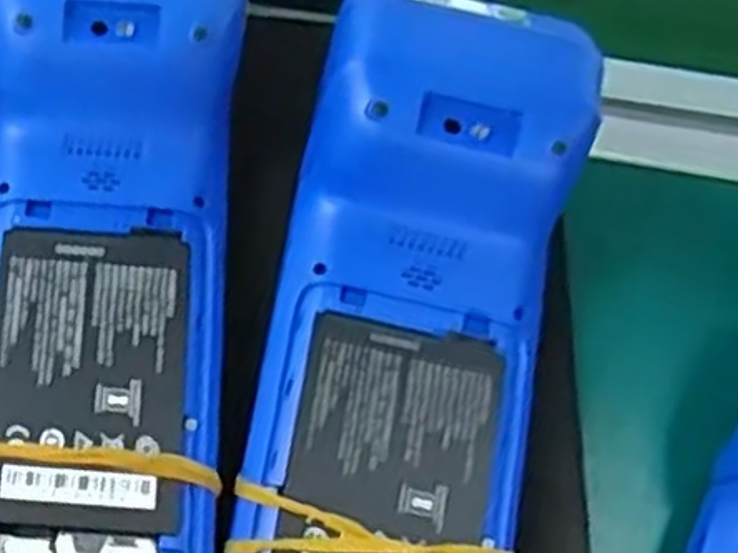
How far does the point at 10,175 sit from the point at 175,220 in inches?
2.13

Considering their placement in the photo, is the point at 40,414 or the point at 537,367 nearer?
the point at 40,414

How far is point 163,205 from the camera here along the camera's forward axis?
1.075ft

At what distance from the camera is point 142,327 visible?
0.32 meters

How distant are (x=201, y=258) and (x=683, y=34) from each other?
588 millimetres

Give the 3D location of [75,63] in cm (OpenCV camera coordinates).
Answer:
(-8.9, -6.5, 31.3)

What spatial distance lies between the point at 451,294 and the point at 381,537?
7.8 cm

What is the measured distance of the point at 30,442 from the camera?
29.5 cm

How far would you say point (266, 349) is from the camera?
331 millimetres

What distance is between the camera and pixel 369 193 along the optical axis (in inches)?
13.30

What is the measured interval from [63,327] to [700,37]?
2.058ft

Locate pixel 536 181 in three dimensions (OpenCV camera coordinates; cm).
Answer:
(4.7, -2.8, 34.1)

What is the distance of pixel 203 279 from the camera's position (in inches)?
12.85

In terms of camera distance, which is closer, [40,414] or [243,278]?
[40,414]

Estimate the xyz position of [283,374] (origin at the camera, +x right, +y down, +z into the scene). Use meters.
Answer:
(-0.027, 0.030, 0.327)

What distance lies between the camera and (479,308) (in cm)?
34.5

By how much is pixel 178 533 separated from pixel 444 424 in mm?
86

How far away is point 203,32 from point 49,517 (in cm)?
15.2

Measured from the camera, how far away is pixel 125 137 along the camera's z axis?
327mm

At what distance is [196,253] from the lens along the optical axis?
32.8 centimetres
